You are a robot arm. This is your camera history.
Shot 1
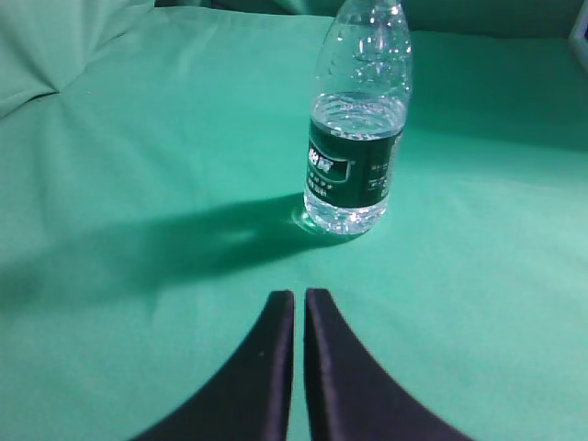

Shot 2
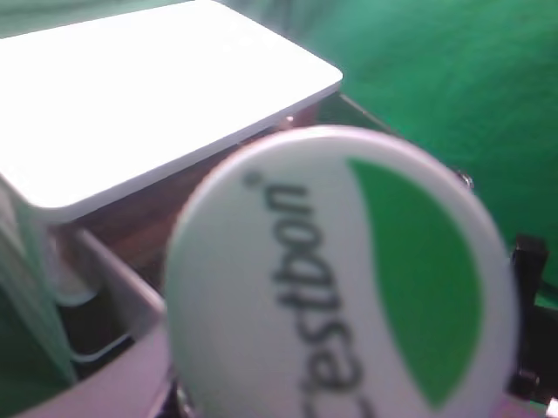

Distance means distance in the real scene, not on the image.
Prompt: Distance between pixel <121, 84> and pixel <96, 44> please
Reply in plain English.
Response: approx 3.5 inches

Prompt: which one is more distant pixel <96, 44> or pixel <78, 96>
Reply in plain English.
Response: pixel <96, 44>

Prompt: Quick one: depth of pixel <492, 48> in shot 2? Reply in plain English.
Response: It's 20.0 inches away.

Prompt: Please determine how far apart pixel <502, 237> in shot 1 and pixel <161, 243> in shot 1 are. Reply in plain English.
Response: About 9.6 inches.

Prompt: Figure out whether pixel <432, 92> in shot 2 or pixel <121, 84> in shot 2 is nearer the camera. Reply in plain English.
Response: Pixel <121, 84> in shot 2, I think.

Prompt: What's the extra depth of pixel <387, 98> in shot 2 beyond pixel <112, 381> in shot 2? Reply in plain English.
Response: Pixel <387, 98> in shot 2 sits 22.3 inches further back.

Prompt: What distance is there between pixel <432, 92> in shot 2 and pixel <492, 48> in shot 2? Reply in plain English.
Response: Best guess: 3.6 inches.

